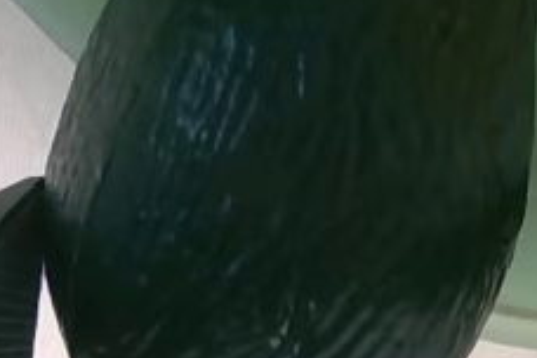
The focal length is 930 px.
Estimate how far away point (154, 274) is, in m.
0.099
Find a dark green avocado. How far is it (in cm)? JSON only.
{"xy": [293, 144], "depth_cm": 9.3}
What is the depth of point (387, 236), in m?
0.097
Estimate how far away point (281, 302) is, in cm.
9.7
